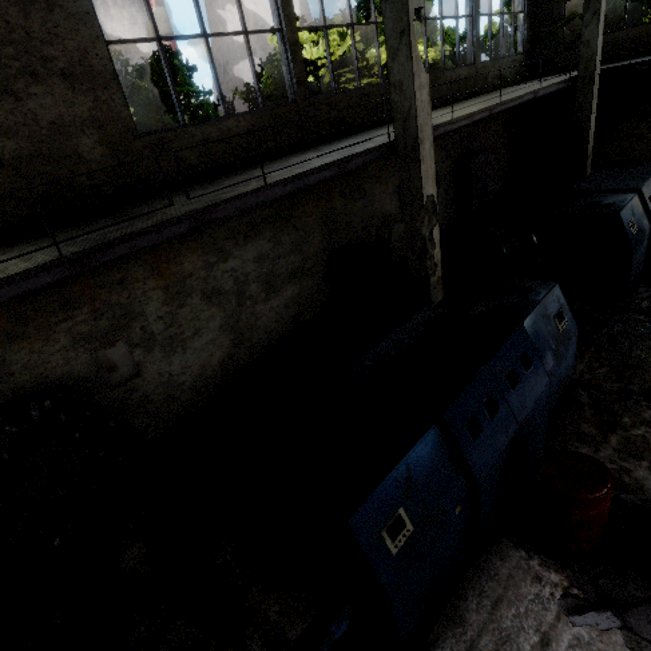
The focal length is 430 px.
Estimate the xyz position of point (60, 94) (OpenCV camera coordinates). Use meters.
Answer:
(-3.74, -3.25, 5.91)

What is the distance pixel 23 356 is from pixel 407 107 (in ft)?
23.4

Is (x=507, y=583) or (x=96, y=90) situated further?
(x=96, y=90)

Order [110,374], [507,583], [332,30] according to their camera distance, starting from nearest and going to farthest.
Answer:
[507,583] → [110,374] → [332,30]

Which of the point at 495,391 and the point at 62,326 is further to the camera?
the point at 62,326

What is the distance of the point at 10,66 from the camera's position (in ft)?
17.8

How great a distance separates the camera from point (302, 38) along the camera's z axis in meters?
16.4

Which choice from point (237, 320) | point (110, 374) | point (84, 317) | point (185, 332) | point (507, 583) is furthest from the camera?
point (237, 320)

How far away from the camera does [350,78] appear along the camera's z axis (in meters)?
17.7

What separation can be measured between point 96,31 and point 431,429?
23.3ft

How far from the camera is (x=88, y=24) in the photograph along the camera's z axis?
19.8 ft

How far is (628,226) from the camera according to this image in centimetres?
907

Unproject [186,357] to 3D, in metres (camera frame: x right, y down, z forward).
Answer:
(-2.71, 0.63, 8.13)

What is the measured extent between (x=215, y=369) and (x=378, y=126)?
7.41 m

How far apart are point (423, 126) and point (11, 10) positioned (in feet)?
19.7

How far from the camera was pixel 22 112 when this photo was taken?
221 inches

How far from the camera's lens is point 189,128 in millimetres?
7387

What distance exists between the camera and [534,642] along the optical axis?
4.09 m

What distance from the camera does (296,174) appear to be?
6.10m

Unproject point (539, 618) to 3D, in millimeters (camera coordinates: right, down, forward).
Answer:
(2094, 2888, 4268)

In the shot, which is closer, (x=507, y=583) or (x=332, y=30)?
(x=507, y=583)

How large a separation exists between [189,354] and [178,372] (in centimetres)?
39

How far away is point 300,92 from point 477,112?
3.91 metres
